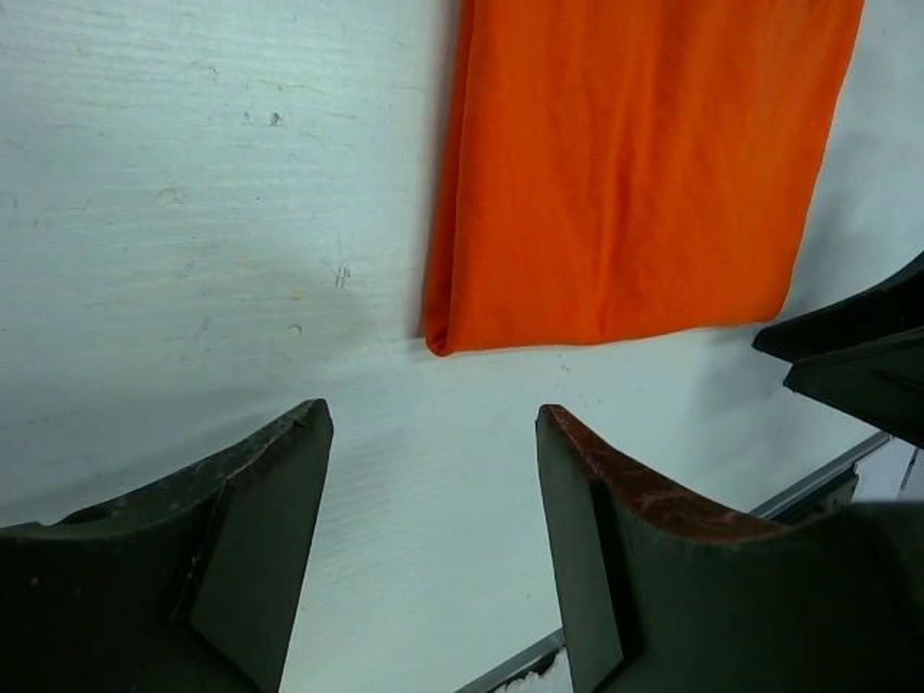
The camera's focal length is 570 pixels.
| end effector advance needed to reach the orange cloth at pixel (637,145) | 4.2 inches |
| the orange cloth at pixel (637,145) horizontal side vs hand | right |
